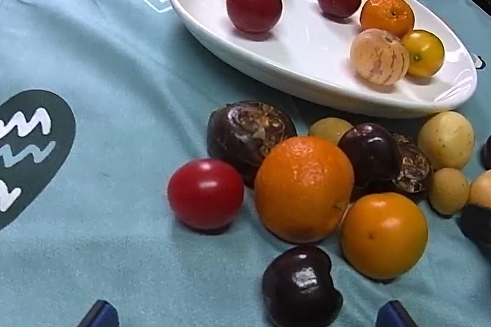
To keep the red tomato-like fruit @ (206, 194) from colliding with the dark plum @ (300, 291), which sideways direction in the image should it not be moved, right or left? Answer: right
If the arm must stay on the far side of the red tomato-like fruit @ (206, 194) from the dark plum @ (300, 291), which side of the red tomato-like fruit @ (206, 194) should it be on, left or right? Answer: left
